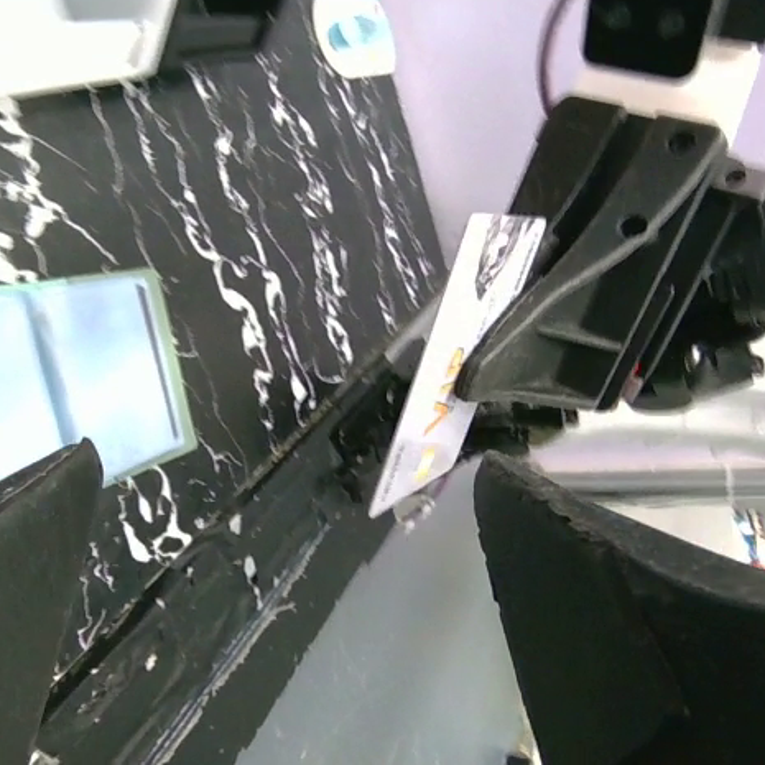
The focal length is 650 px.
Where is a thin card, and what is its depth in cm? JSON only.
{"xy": [497, 247], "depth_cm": 16.6}
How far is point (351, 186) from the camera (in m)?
0.57
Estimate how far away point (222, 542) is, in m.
0.39
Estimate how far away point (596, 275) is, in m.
0.20
